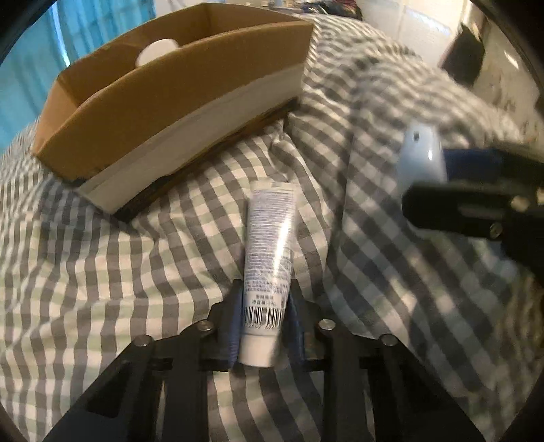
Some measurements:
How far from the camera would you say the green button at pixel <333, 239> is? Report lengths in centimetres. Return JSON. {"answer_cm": null}
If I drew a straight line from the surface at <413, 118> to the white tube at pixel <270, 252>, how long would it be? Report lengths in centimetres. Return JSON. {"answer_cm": 14.6}
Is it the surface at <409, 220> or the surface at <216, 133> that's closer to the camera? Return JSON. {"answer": "surface at <409, 220>"}
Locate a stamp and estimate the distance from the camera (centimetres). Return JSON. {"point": null, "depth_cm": null}
